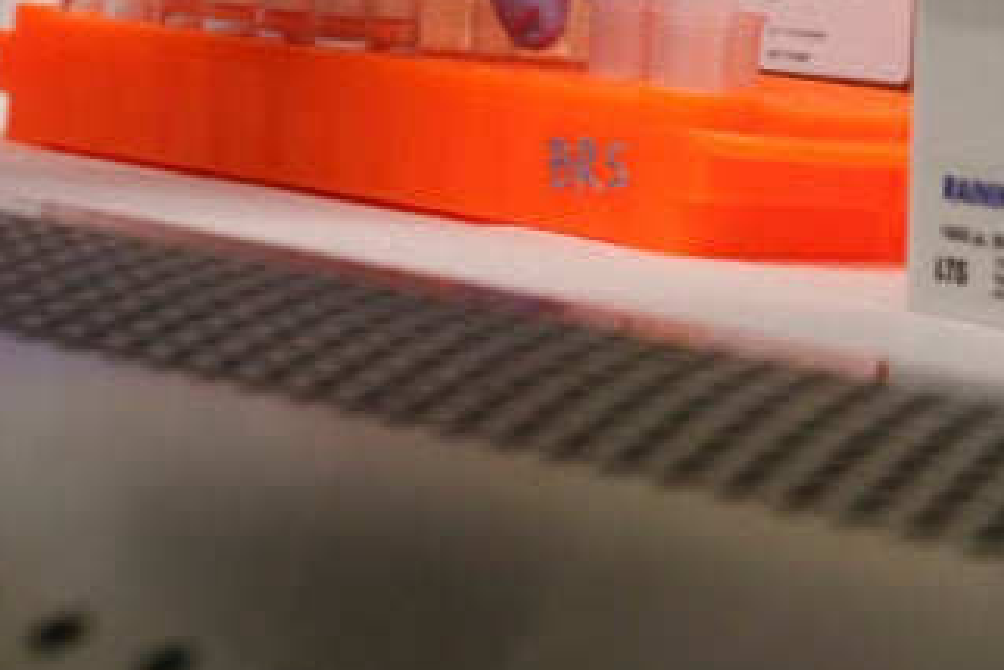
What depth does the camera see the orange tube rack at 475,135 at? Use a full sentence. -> The orange tube rack at 475,135 lies at roughly 1.029 m from the camera.
